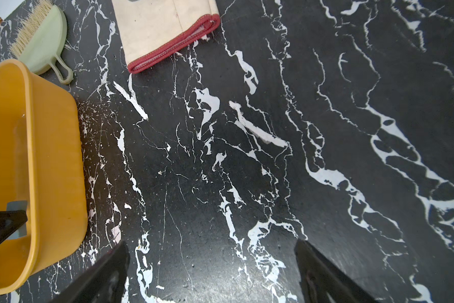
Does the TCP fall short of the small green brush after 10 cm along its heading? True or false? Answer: True
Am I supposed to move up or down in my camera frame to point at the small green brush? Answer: Up
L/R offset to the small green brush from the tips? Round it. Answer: 30 cm left
